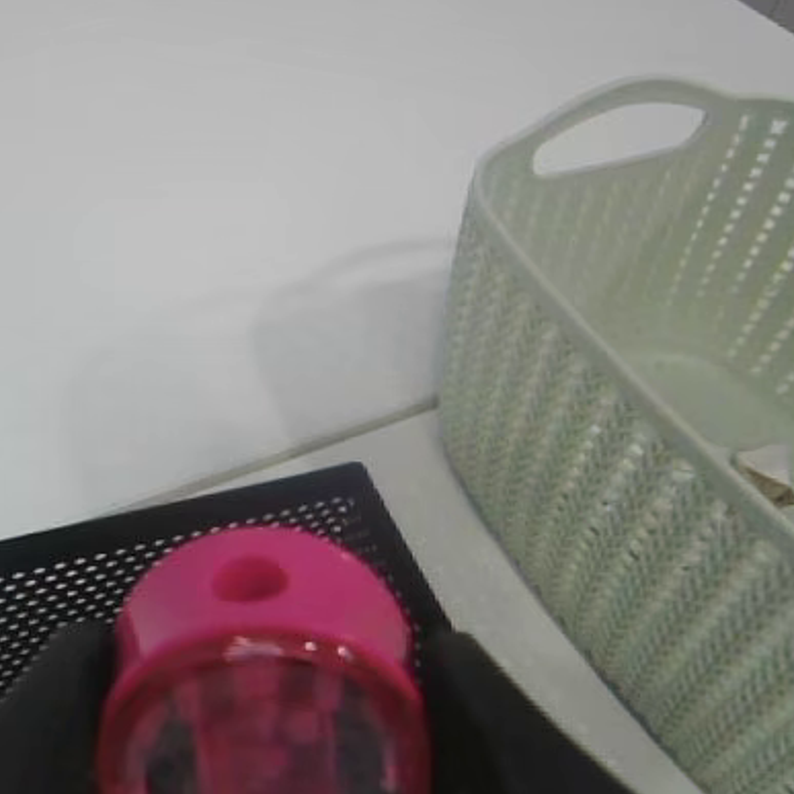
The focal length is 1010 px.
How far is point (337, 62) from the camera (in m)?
0.494
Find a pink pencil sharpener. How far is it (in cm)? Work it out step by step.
Pixel: (267, 741)
Edge pixels: (108, 703), (420, 697)
Apparent size = √((420 − 108)² + (703 − 697)²) = 312 px
Physical size ≈ 3.1 cm
Depth = focal length × physical size / apparent size = 1010 × 3.1 / 312 = 10.0 cm
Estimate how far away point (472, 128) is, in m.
0.466
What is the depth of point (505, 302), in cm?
25.0
